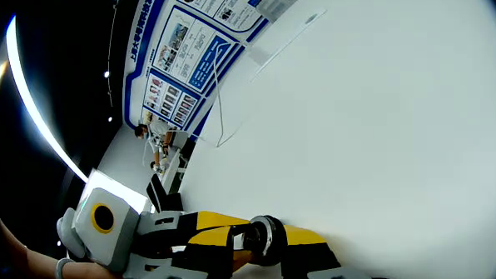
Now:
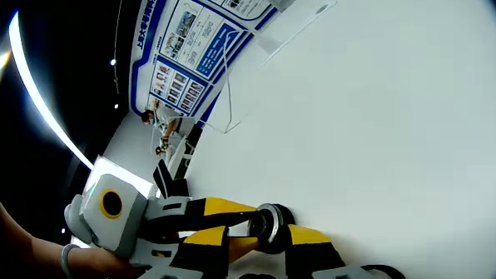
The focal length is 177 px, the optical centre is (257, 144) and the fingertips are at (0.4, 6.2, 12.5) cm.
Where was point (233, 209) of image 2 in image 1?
[226, 222]
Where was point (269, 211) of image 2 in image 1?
[262, 223]
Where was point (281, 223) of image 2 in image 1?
[275, 234]
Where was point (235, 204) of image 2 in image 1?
[228, 217]
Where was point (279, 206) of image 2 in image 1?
[271, 219]
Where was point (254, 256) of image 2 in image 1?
[248, 270]
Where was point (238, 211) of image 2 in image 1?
[231, 224]
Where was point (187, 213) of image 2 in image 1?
[179, 227]
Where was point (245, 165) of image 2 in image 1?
[237, 179]
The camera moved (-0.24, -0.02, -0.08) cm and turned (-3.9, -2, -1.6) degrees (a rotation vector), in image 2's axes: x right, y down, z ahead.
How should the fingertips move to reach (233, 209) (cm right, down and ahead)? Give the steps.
In image 1: (226, 222)
Lens distortion: small
Without the rotation = (226, 222) rotated by (3.9, 2, 1.6) degrees = (231, 207)
Shift in x = 231 - 233 = -2 px, too small to triangulate
Estimated depth: about 14.2 cm
Right of the camera: about -2.0 cm
Down from the camera: about 5.5 cm
From the fingertips = (right, down, depth) - fingertips = (-2.0, 5.5, 14.2) - (0.4, 6.2, 12.5) = (-2.4, -0.7, 1.7) cm
If I closed now, would that point be between the fingertips? no
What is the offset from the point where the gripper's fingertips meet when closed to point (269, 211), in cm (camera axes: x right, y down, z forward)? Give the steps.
In image 1: (262, 223)
Lens distortion: small
Without the rotation = (262, 223) rotated by (3.9, 2, 1.6) degrees = (266, 209)
Shift in x = 266 - 269 = -3 px, too small to triangulate
Estimated depth: about 13.2 cm
Right of the camera: about 1.0 cm
Down from the camera: about 5.3 cm
From the fingertips = (right, down, depth) - fingertips = (1.0, 5.3, 13.2) - (0.4, 6.2, 12.5) = (0.6, -0.9, 0.7) cm
If I closed now, would that point be between the fingertips? maybe
